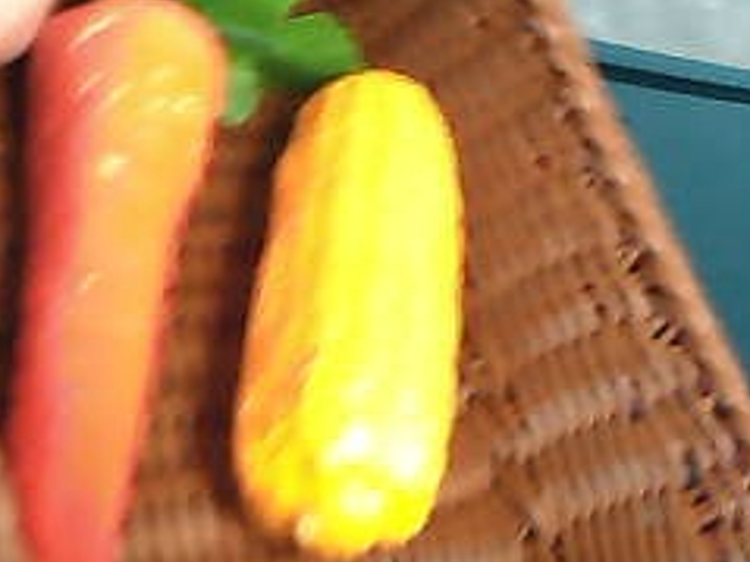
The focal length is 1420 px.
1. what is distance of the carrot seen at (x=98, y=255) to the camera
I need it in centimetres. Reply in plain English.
The carrot seen at (x=98, y=255) appears at a camera distance of 29 cm.
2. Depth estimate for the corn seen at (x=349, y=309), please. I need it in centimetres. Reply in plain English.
In this image, the depth of the corn seen at (x=349, y=309) is roughly 30 cm.
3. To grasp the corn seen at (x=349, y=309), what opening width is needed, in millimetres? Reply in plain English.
From the image, the width of the corn seen at (x=349, y=309) is estimated at 47 mm.
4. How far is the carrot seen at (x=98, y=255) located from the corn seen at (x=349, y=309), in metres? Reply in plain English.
The estimated distance from the corn seen at (x=349, y=309) to the carrot seen at (x=98, y=255) is 0.05 m.
